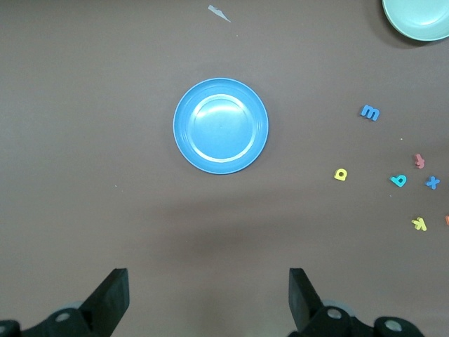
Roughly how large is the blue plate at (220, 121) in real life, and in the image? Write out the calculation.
True span ~ 19.9 cm
Edge pixels: (220, 78), (220, 173)
Span in pixels = 173 - 78 = 95 px
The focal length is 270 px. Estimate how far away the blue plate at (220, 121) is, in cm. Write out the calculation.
Depth = focal length * true span / span in pixels = 270 * 19.9 / 95 = 56.6 cm
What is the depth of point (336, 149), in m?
0.599
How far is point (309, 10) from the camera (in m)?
0.561
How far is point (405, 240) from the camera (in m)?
0.627
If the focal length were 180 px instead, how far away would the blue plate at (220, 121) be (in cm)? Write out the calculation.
Depth = focal length * true span / span in pixels = 180 * 19.9 / 95 = 37.7 cm
